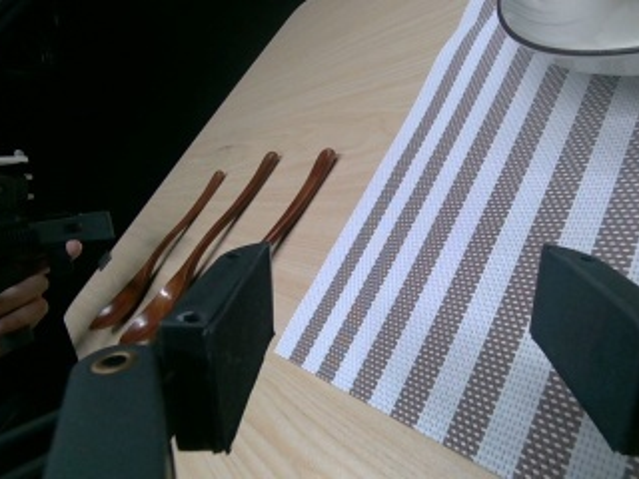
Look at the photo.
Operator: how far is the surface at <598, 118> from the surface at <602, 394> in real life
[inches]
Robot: approx 4.6 in
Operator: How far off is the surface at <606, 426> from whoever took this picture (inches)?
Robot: It's 2.7 in away.
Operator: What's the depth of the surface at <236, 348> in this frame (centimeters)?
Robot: 8.0 cm, roughly.
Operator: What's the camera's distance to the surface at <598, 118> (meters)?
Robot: That's 0.147 m.
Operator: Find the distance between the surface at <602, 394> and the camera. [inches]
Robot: It's roughly 2.7 in from the lens.
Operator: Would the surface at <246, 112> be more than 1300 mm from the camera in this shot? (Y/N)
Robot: N
